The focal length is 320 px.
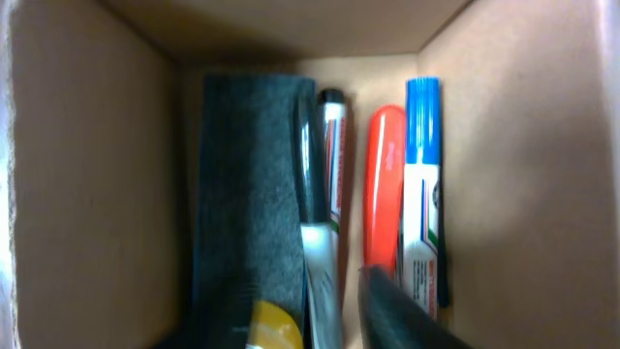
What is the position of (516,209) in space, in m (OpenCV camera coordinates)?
(0.070, 0.012, 0.104)

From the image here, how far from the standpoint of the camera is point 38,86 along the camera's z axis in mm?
76

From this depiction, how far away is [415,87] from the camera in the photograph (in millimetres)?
140

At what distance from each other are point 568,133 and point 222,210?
0.412 ft

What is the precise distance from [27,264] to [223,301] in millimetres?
46

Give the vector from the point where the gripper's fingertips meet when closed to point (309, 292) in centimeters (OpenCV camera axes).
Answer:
(0.1, 2.0, 5.0)

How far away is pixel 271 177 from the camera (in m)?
0.142

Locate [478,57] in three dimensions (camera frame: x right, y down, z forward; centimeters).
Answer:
(6.5, -4.4, 11.8)

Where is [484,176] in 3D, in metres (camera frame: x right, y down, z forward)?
(0.069, 0.001, 0.121)

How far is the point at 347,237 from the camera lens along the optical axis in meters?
0.167

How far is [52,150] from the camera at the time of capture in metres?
0.080

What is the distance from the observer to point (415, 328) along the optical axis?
6.1 cm

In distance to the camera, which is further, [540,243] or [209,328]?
[540,243]

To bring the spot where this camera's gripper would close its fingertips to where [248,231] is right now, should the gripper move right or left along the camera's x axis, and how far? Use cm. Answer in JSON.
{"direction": "left", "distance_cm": 2.6}

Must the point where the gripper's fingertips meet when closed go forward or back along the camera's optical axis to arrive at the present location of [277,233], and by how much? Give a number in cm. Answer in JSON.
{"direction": "forward", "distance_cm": 4.8}

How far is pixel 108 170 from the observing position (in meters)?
0.102

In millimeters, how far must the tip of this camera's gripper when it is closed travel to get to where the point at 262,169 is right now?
62

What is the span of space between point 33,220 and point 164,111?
8.1cm

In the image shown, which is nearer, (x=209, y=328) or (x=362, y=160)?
(x=209, y=328)

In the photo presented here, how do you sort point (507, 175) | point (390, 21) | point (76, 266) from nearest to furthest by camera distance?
point (76, 266), point (507, 175), point (390, 21)

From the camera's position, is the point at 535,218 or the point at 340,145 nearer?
the point at 535,218

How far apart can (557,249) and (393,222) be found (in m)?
0.067

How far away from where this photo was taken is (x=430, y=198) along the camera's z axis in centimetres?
14.0

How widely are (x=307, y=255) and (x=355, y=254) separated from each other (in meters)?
0.035

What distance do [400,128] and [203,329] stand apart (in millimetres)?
119

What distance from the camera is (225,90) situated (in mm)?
140

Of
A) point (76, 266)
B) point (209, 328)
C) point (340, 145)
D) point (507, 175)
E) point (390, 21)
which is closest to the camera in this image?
point (209, 328)
